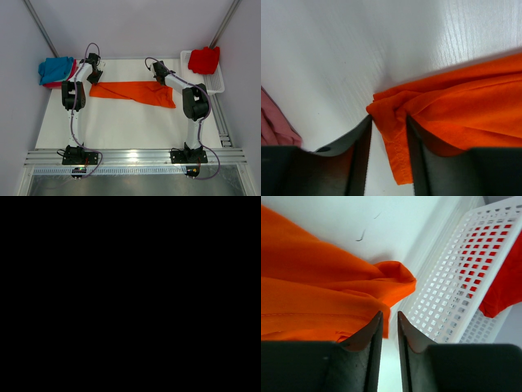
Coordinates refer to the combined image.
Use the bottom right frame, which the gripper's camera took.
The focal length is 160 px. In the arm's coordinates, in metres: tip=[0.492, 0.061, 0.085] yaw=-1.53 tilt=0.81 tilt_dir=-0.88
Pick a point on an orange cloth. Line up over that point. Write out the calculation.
Orange cloth: pixel (322, 298)
Going straight down, the gripper lands at: (380, 307)
Offset right in the picture ≈ -0.047 m
Offset up in the picture ≈ 0.017 m
Picture right, in the arm's axes = (cos(yaw), sin(yaw)) = (cos(-1.53), sin(-1.53)) = (0.041, -0.999)
Picture up, in the arm's axes = (-sin(yaw), cos(yaw)) = (0.999, 0.041)
Move = offset right * picture right + offset up * picture up = -0.047 * (0.041, -0.999) + 0.017 * (0.999, 0.041) = (0.015, 0.048) m
Target = tip + move = (0.492, 0.061) + (0.015, 0.048) = (0.507, 0.109) m
Distance to move = sqrt(0.015^2 + 0.048^2) = 0.050 m
Already lined up (within 0.02 m)? 0.050 >= 0.02, so no
